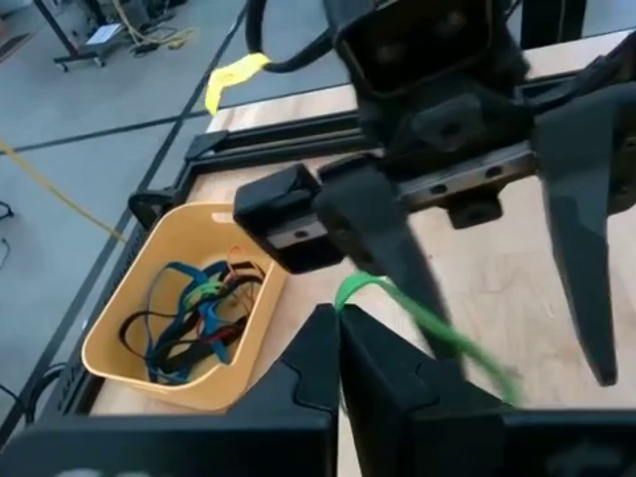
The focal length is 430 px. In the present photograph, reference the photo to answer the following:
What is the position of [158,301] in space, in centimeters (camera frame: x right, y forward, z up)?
(-16.6, 43.5, -6.5)

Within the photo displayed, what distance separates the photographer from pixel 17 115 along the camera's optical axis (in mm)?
3527

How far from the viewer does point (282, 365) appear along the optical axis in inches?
2.83

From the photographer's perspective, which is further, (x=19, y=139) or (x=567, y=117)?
(x=19, y=139)

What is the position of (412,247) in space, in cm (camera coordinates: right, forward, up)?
(3.1, 14.3, -0.3)

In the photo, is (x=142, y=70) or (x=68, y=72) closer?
(x=142, y=70)

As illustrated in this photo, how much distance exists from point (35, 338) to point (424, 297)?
199.6cm

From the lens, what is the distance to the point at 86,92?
3449mm

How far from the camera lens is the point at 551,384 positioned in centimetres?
32.3

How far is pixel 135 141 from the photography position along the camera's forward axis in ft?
8.646

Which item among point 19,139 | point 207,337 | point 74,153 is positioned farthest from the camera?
point 19,139

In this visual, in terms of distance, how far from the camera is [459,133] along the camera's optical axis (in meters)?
0.156

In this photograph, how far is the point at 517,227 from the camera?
42.7cm

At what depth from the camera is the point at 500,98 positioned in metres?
0.152

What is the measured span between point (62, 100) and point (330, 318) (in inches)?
164.79

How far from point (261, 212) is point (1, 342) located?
2.068m

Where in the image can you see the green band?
(355, 286)

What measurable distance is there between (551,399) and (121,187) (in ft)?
7.806
